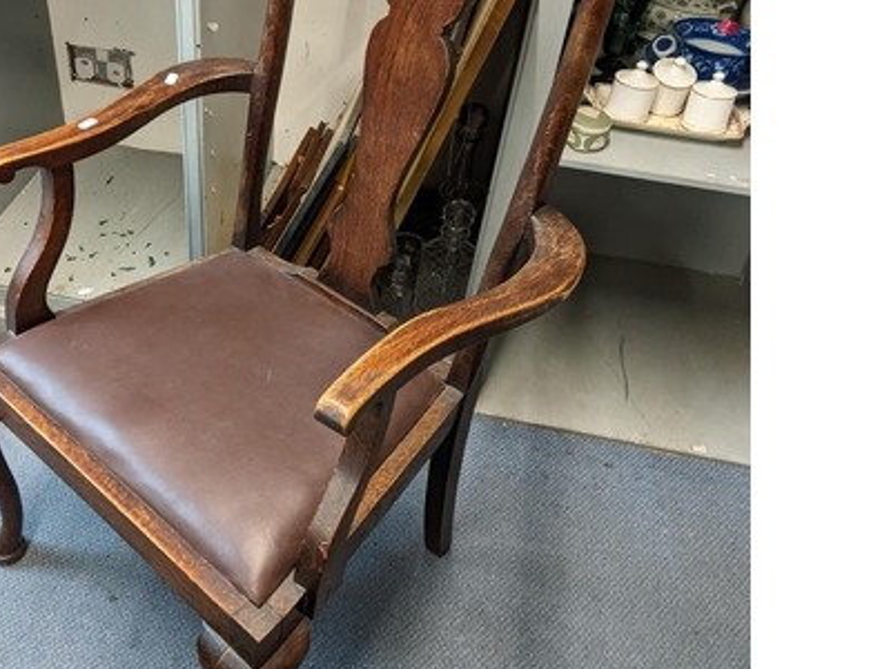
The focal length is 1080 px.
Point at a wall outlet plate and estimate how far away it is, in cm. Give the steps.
Position in the image: (101, 65)
Edges: (67, 56), (132, 72)
Span in the image = sqrt((132 - 67)**2 + (72 - 56)**2) = 67 px
Actual span ~ 14.2 cm
Distance = focal length * actual span / span in the image = 1080 * 14.2 / 67 = 228.9 cm
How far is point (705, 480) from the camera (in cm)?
196.5
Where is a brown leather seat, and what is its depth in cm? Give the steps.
Position in the image: (230, 393)
Edges: (30, 331), (386, 451)
Span in the image = sqrt((386 - 30)**2 + (451 - 331)**2) = 376 px
Actual span ~ 47.6 cm
Distance = focal length * actual span / span in the image = 1080 * 47.6 / 376 = 136.7 cm
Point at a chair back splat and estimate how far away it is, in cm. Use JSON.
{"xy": [422, 30], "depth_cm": 140.1}
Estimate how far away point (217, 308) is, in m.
1.50
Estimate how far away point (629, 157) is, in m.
1.78
